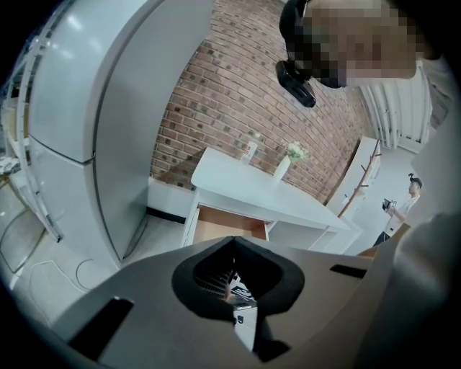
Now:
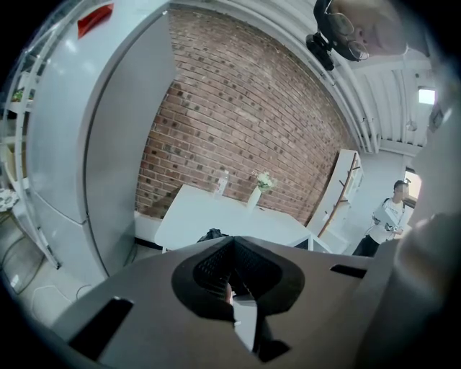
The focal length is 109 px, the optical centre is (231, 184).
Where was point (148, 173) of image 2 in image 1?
[168, 132]
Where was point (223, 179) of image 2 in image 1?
[254, 142]
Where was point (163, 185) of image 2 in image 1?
[184, 147]
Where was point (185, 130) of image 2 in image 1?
[214, 88]
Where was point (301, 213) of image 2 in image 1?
[319, 196]
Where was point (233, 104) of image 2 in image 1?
[266, 68]
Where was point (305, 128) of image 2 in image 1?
[333, 107]
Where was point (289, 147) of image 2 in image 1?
[317, 122]
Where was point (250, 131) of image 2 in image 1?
[281, 98]
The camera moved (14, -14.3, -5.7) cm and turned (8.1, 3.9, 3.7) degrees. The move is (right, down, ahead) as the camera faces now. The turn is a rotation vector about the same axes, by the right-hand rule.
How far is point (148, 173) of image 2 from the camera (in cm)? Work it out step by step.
Same point in image 1: (168, 132)
Lens distortion: too large to triangulate
Depth ≈ 70.0 cm
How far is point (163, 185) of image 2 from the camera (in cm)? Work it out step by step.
Same point in image 1: (184, 147)
Lens distortion: too large to triangulate
Depth ≈ 76.1 cm
